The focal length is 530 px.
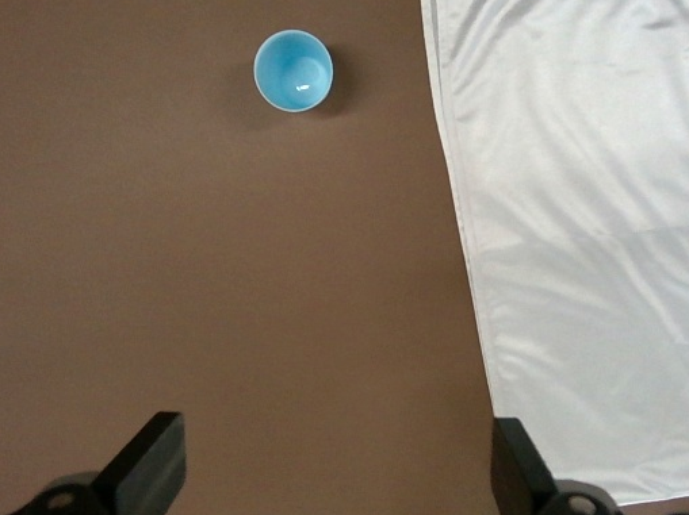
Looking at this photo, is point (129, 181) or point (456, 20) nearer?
point (456, 20)

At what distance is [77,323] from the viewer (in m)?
0.658

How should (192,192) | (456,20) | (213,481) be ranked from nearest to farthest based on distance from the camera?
(456,20), (192,192), (213,481)

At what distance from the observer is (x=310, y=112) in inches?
23.18

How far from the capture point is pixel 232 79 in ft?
1.929

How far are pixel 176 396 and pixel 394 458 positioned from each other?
0.284 meters

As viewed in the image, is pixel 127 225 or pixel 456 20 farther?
pixel 127 225

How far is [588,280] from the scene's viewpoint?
0.602m

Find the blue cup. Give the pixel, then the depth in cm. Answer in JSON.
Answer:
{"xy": [294, 70], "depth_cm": 57.8}

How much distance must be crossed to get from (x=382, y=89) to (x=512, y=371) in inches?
14.48

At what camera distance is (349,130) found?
0.590 m

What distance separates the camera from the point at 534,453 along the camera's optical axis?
0.413 ft

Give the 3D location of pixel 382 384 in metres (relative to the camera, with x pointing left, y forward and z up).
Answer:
(-0.047, 0.647, -0.156)

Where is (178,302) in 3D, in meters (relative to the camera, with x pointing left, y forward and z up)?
(0.200, 0.644, -0.053)

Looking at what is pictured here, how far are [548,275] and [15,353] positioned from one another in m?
0.659

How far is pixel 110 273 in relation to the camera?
0.643 meters

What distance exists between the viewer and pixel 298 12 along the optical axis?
56.9 centimetres

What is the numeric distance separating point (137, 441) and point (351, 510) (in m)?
0.620
